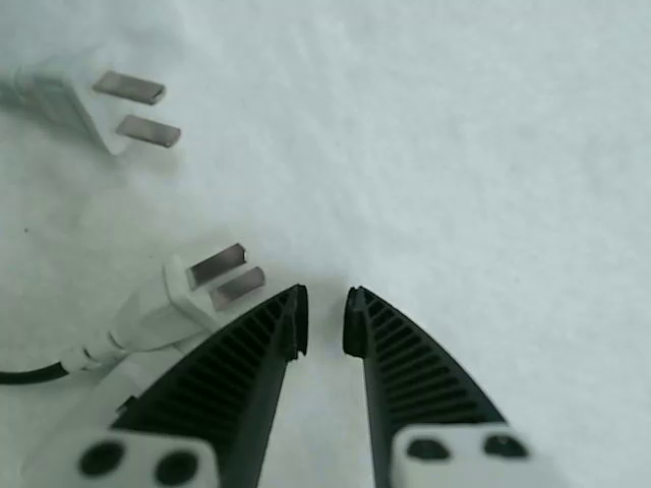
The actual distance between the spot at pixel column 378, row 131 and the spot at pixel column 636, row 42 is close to 79 millimetres.
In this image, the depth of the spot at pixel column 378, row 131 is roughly 136 millimetres.
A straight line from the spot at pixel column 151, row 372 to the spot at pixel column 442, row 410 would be 81 millimetres long.
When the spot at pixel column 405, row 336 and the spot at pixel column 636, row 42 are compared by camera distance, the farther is the spot at pixel column 636, row 42.
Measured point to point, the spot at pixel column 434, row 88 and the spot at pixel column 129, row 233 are 101 millimetres apart.
